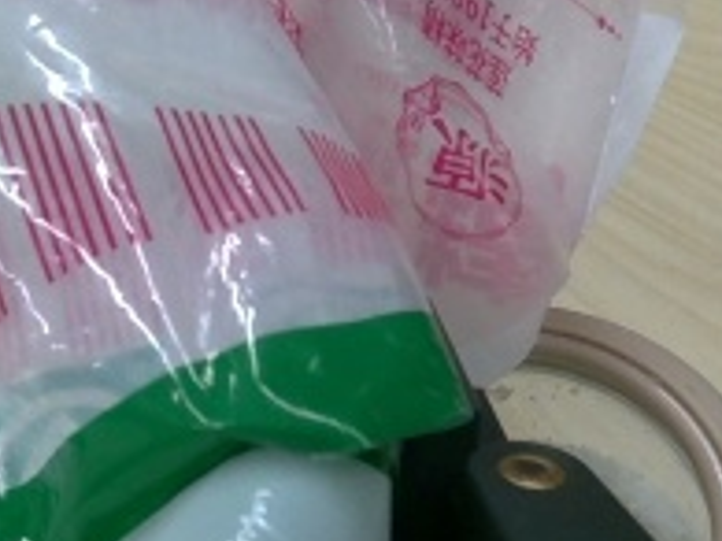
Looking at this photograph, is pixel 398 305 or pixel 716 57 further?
pixel 716 57

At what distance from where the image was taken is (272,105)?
80mm

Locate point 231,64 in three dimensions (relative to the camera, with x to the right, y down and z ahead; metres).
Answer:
(-0.013, -0.020, 0.080)

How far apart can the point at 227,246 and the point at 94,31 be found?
0.082ft

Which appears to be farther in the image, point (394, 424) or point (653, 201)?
point (653, 201)

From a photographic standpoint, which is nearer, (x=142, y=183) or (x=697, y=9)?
(x=142, y=183)

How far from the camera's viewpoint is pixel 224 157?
0.248 feet

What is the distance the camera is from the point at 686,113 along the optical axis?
32.1 centimetres

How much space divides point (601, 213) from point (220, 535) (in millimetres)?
253

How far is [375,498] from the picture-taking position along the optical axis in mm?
73

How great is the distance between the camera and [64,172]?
2.83 inches

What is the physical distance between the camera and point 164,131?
0.246 feet

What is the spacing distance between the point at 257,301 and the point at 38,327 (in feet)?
0.07

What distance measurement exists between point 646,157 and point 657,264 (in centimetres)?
5.3

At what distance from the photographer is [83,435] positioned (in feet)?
0.23

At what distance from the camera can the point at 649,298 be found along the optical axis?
0.27m

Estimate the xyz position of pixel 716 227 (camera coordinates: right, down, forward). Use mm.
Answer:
(117, -14, 281)

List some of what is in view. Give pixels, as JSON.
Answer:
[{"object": "green band", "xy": [238, 420]}]
